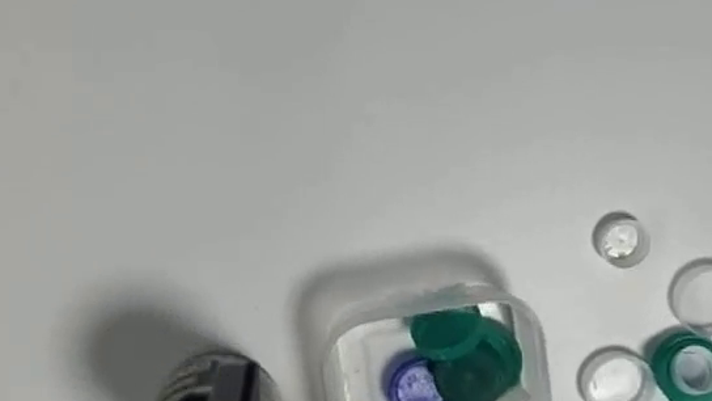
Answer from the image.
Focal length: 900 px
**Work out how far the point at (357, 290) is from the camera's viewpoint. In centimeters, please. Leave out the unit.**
49.8

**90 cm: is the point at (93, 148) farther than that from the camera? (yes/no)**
no

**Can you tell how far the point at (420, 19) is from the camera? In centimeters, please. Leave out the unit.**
47.5

